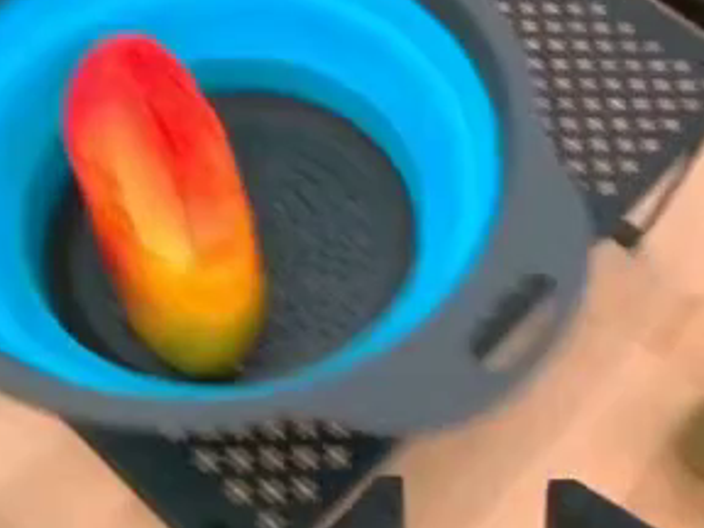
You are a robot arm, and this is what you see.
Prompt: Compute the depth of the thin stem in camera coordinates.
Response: Thin stem not found.

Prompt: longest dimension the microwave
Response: Not in frame.

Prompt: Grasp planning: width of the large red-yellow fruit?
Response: Around 5.0 centimetres.

